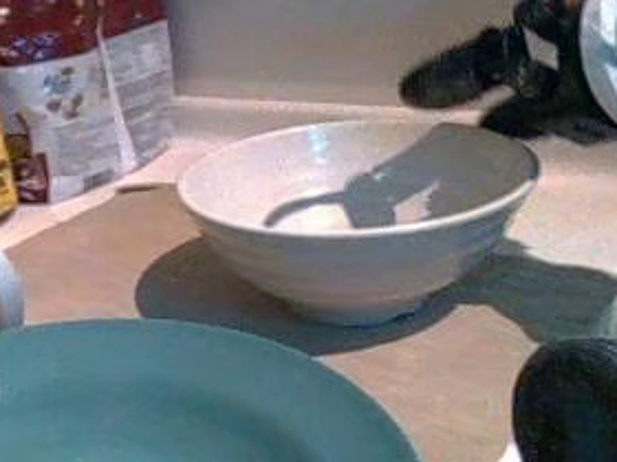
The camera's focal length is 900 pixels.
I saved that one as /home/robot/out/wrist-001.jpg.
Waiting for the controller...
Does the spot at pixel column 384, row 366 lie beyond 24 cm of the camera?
Yes
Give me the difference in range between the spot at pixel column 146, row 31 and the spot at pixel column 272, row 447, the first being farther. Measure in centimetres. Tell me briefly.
Close to 35.3 cm.
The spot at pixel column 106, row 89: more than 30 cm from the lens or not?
Yes
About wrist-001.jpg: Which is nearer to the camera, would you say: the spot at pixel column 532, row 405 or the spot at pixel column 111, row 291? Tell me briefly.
The spot at pixel column 532, row 405.
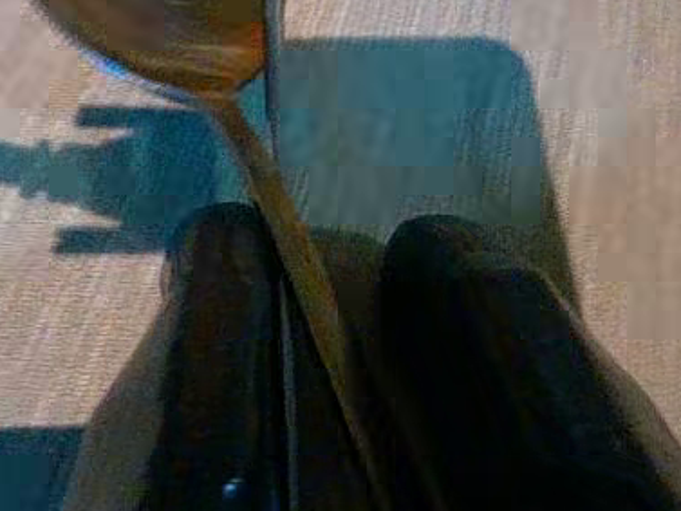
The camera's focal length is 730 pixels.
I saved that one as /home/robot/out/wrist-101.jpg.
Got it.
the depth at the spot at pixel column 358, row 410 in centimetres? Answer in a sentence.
It's 9.6 cm away.
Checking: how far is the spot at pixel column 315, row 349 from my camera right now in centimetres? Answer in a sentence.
It's about 10.2 cm away.
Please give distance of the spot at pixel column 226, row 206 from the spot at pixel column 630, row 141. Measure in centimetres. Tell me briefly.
Looks like 6.7 cm.
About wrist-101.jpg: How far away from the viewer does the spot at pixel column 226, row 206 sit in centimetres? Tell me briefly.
Roughly 10.7 cm.
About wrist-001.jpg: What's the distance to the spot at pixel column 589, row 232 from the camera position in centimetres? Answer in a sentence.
The depth is 50.2 cm.
